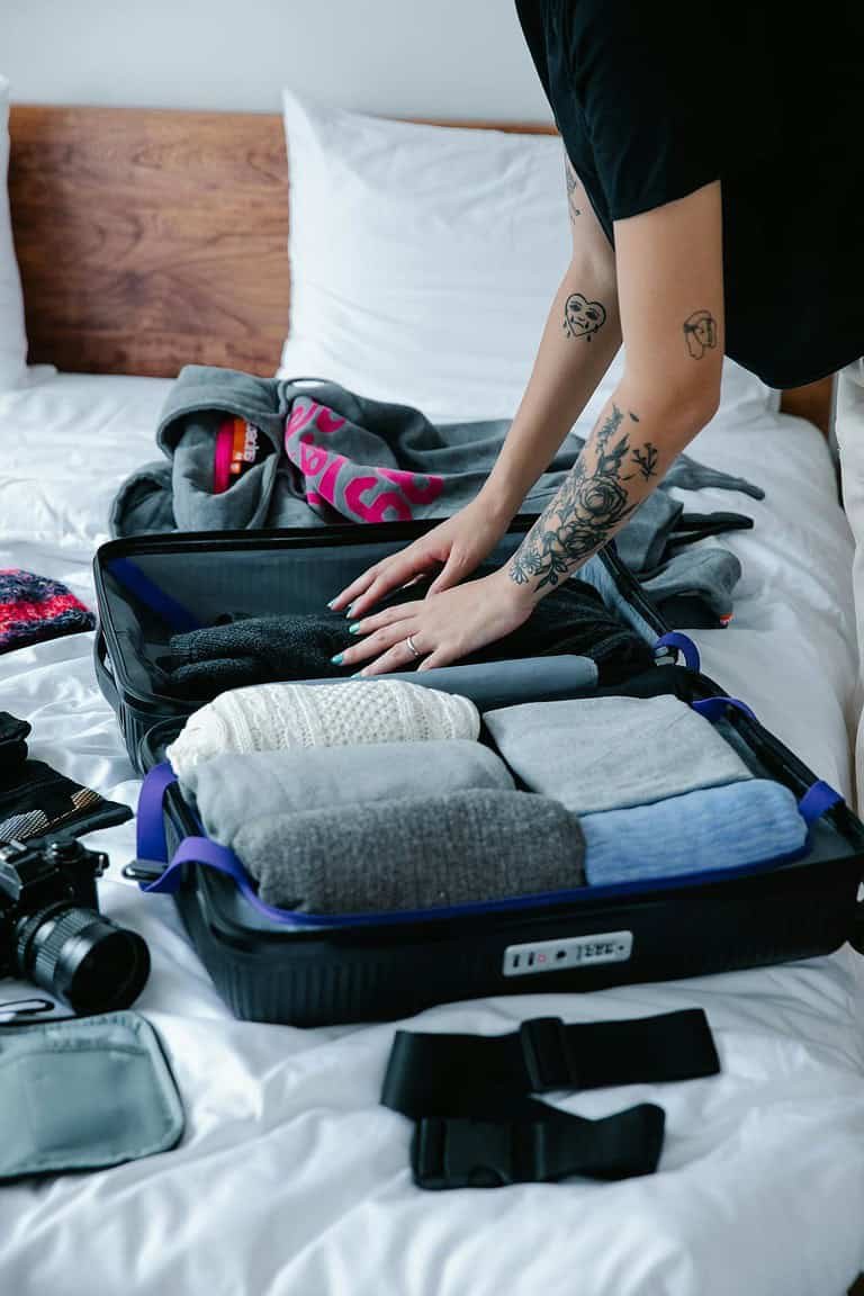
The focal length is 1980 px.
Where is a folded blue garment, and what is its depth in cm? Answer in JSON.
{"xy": [693, 834], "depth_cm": 130.8}
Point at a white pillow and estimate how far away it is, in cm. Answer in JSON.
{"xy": [426, 262], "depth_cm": 256.1}
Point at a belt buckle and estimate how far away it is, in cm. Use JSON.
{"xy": [462, 1153], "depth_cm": 116.6}
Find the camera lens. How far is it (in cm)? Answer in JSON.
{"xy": [83, 957], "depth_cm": 124.0}
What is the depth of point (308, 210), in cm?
262.1
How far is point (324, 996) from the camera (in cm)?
123.8
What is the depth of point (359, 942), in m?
1.223
